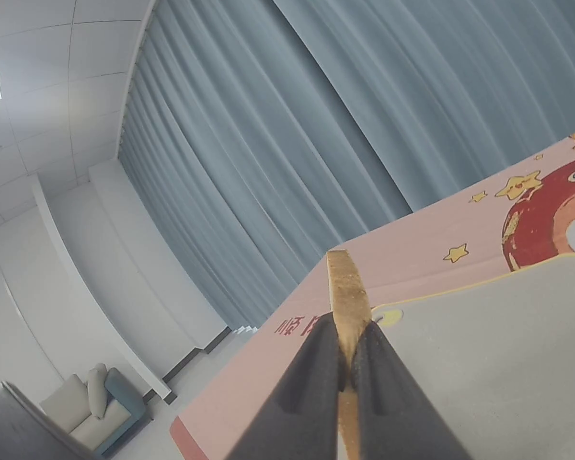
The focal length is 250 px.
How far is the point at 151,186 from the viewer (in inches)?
108.81

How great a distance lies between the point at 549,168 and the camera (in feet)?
0.769

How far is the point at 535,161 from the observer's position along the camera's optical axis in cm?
27.8

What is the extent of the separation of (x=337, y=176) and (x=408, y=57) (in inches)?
24.45

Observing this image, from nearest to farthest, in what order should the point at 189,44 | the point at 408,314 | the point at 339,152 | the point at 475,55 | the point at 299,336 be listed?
the point at 408,314 < the point at 299,336 < the point at 475,55 < the point at 339,152 < the point at 189,44

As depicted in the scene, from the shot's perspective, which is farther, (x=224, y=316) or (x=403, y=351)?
(x=224, y=316)

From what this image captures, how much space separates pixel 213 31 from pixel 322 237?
1400 millimetres

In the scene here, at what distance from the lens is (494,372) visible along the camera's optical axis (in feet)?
0.410

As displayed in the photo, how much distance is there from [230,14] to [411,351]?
1612 mm

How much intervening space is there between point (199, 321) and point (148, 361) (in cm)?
89.2

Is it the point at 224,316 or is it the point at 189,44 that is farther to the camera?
the point at 224,316

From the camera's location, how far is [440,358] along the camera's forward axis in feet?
0.570

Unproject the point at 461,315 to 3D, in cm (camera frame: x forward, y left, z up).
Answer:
(19.2, -15.5, -8.7)

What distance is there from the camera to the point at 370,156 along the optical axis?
0.995 meters

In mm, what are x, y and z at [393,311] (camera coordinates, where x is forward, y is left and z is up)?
(279, -123, -102)

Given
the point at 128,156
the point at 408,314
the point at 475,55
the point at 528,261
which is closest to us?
the point at 528,261

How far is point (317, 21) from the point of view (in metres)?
0.838

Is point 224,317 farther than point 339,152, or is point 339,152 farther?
point 224,317

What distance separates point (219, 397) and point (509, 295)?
0.426 m

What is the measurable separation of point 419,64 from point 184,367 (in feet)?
13.184

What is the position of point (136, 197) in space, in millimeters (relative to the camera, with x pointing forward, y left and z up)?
(3252, 2078, 374)

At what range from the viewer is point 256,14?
0.983 meters

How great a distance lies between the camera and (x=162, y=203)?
2743mm
